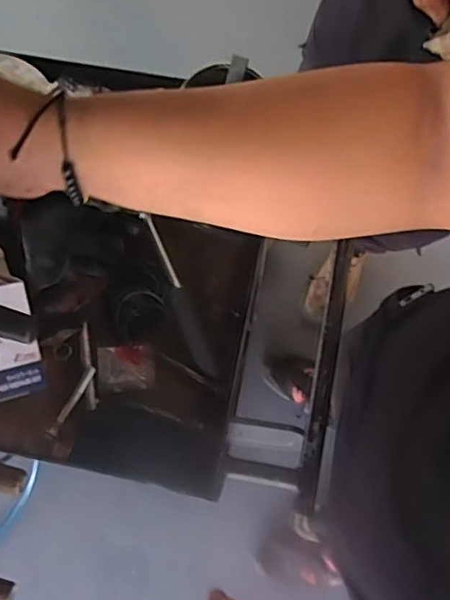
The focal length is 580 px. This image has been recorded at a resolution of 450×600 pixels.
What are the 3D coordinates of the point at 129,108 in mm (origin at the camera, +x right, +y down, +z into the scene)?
(-52, -104, 315)

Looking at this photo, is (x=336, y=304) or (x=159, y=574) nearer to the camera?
(x=336, y=304)

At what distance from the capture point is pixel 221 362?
0.615m

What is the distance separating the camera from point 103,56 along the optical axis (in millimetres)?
1950

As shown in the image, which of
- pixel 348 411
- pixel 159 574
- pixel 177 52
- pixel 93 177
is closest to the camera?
pixel 93 177

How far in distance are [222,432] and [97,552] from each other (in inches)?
34.91

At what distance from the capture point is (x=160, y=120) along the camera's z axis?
318 mm

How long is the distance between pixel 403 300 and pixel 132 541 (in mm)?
976

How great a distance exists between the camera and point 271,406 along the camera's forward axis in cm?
136.2

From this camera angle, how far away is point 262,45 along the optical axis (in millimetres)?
1872

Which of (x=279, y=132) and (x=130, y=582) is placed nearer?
(x=279, y=132)

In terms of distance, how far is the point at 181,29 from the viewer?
184.7 cm

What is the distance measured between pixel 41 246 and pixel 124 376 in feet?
0.530

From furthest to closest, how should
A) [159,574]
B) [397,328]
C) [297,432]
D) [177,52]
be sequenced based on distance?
[177,52]
[159,574]
[297,432]
[397,328]

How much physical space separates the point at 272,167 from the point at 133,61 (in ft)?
5.976

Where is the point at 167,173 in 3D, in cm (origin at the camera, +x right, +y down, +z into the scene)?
(-3.3, -7.1, 32.5)

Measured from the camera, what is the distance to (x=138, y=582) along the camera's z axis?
4.259 feet

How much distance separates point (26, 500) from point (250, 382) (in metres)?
0.573

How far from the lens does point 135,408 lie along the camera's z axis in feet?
1.967

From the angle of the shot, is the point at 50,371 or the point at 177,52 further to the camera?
the point at 177,52

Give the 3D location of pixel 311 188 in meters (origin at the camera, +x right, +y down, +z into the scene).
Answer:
(0.051, -0.066, 0.346)

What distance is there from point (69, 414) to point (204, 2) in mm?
1576

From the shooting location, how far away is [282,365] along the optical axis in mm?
1398
